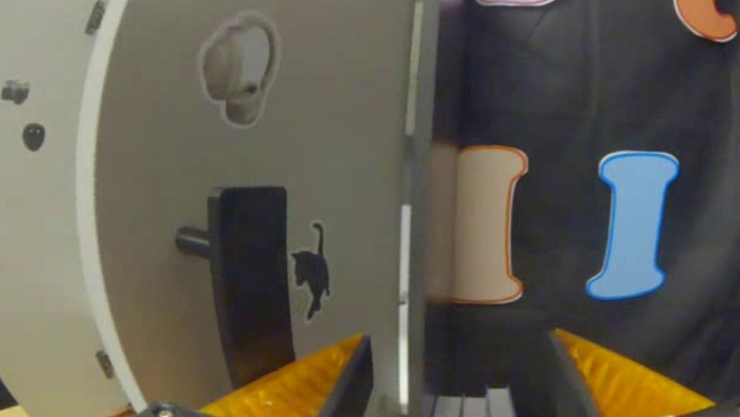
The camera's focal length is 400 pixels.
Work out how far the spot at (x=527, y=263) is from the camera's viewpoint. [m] 0.647
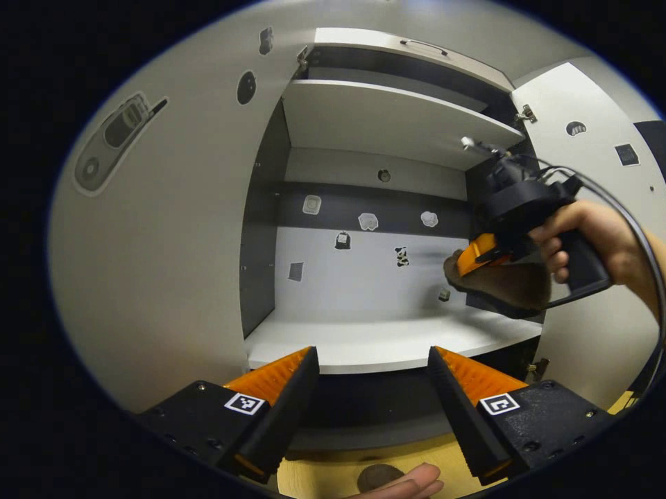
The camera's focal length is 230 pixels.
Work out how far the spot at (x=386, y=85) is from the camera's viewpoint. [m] 0.399
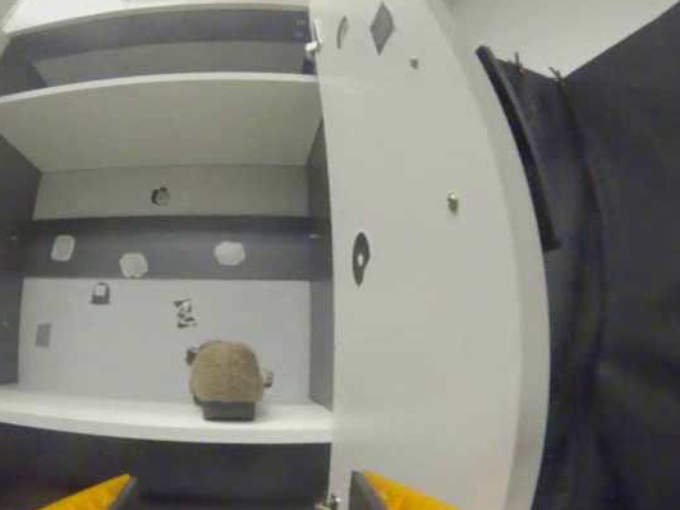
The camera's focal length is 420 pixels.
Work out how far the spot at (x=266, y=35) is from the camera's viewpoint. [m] 0.565
